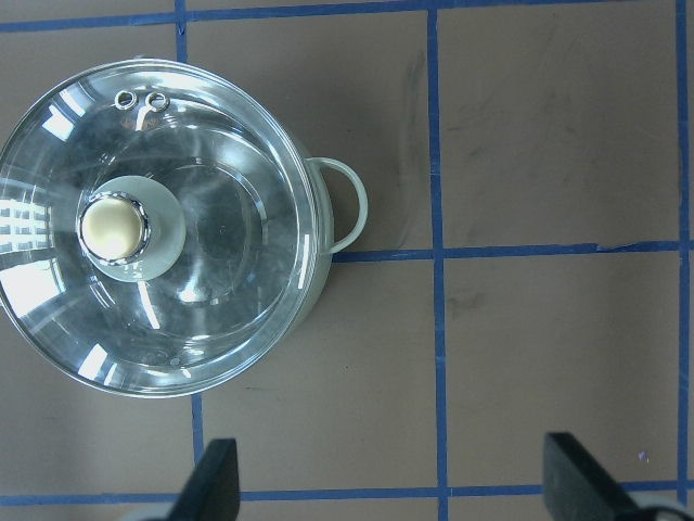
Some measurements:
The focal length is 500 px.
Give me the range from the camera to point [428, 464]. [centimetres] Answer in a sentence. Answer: Along the camera's viewing axis, point [428, 464] is 49.8 centimetres out.
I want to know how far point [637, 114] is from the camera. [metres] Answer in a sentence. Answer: In camera coordinates, point [637, 114] has a depth of 0.473 metres.
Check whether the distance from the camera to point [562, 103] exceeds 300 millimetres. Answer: yes
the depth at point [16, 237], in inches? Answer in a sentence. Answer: Measured from the camera, point [16, 237] is 14.6 inches away.
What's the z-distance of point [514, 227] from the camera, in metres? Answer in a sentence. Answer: The camera sees point [514, 227] at a depth of 0.482 metres.
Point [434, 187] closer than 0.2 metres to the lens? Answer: no
